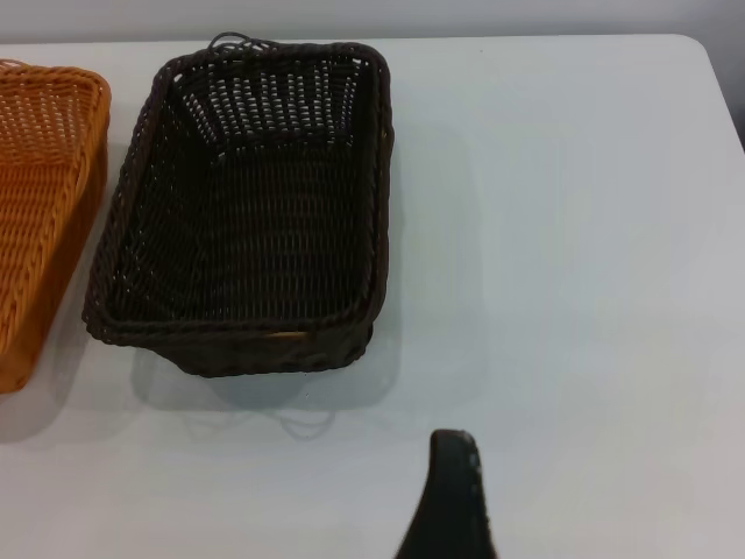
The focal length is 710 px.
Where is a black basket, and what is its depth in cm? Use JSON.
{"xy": [250, 210], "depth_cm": 60.3}
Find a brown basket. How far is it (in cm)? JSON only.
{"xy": [41, 197], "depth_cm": 63.0}
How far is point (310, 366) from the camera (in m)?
0.507
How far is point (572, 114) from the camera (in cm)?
65.7
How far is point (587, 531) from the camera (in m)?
0.453
